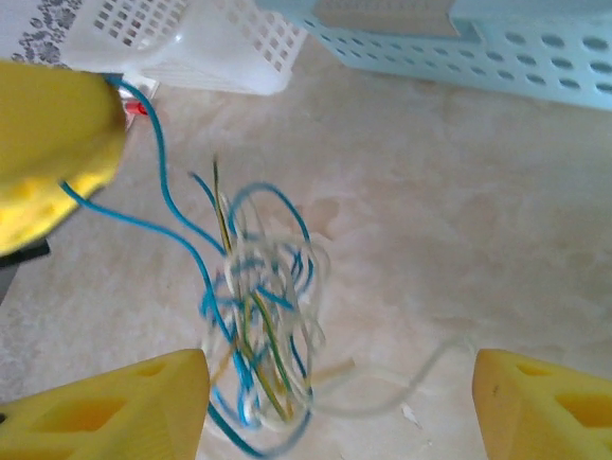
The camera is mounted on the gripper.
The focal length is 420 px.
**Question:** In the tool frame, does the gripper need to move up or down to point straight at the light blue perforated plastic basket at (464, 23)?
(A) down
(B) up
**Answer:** (B) up

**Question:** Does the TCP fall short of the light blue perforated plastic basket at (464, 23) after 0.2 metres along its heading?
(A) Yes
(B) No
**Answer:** (B) No

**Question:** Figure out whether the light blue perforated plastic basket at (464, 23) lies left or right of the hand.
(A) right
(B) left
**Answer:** (A) right

